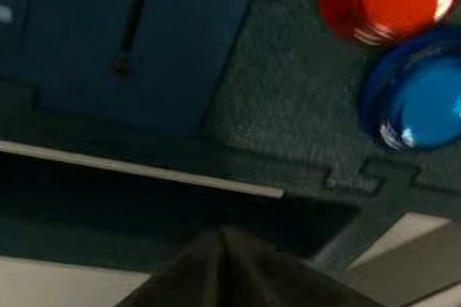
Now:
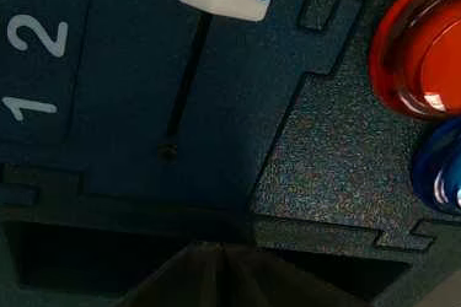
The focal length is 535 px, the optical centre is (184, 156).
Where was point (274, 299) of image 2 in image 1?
on the gripper
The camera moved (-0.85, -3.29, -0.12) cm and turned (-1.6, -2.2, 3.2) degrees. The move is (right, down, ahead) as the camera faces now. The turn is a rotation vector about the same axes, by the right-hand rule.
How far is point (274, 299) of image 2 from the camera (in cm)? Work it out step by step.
Same point in image 1: it moves with the camera, so can't triangulate
Depth ≈ 9.5 cm
